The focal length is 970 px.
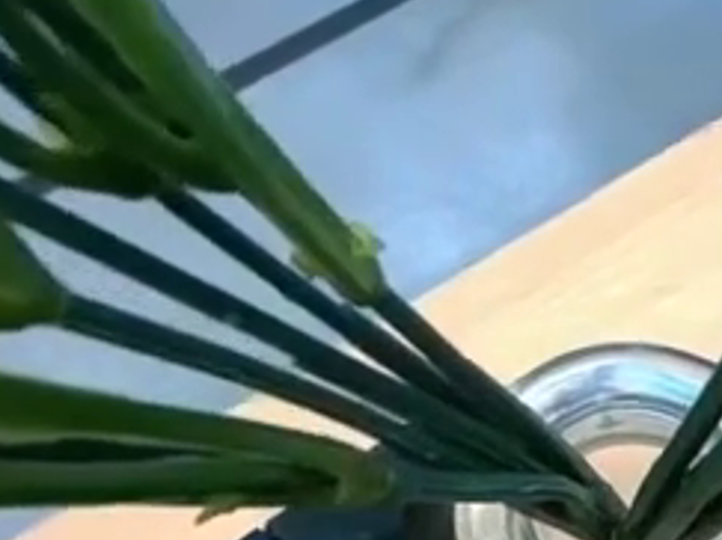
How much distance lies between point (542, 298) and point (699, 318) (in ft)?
0.20

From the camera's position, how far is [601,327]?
363 millimetres

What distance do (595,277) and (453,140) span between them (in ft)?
3.59

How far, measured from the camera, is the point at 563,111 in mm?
1441

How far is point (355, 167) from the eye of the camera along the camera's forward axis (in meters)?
1.47

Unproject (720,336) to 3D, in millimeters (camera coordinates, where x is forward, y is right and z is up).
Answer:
(353, 138, -26)

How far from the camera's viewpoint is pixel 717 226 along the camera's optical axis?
376mm

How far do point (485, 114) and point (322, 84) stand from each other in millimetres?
281

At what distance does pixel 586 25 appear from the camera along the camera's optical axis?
153.1 centimetres

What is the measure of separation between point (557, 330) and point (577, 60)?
121.1cm

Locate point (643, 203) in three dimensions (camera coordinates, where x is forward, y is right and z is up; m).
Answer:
(0.390, 0.118, 0.028)

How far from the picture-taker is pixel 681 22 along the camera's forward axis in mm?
1494

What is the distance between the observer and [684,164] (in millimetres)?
395

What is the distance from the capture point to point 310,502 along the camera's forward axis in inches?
3.17

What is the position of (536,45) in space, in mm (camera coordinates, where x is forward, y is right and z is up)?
(1528, 284, 360)

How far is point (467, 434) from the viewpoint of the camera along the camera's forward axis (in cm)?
9.6
